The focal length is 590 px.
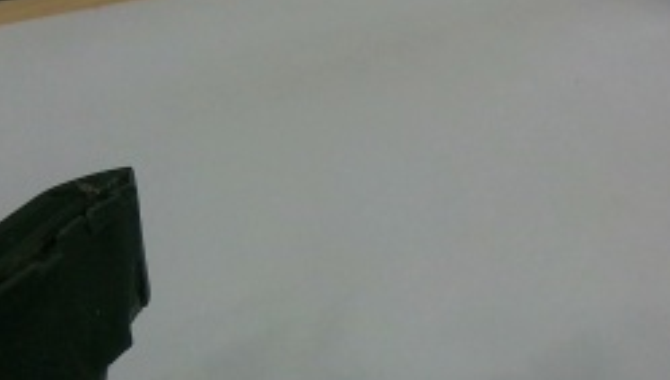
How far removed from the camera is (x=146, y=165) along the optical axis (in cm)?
25.7

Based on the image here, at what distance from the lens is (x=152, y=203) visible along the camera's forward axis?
9.42 inches

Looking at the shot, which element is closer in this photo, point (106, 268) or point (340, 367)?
point (106, 268)

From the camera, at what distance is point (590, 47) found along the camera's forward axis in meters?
0.335

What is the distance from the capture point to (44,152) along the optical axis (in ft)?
0.873

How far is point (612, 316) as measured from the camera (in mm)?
190

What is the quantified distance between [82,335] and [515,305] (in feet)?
0.503

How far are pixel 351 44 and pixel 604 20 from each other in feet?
0.553

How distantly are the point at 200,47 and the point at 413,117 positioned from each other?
0.450 feet

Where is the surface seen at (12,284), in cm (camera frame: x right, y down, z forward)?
(-3.3, 1.0, 6.3)

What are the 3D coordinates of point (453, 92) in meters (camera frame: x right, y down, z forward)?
(0.062, -0.050, 0.299)

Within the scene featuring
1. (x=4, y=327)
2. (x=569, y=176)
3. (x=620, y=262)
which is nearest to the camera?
(x=4, y=327)

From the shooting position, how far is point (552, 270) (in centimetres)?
20.6

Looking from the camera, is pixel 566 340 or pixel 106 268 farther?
pixel 566 340

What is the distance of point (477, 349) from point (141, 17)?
299 millimetres

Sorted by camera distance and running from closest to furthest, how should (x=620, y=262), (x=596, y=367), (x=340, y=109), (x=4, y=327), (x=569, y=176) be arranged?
1. (x=4, y=327)
2. (x=596, y=367)
3. (x=620, y=262)
4. (x=569, y=176)
5. (x=340, y=109)

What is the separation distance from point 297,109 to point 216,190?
68mm

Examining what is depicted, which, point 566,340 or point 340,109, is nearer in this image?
point 566,340

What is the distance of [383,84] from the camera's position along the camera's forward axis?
306 millimetres

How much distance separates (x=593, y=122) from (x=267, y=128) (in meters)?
0.157

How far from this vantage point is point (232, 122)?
0.921ft

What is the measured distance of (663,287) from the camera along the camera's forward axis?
199 millimetres

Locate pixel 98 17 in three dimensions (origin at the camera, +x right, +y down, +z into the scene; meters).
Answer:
(-0.148, -0.108, 0.374)
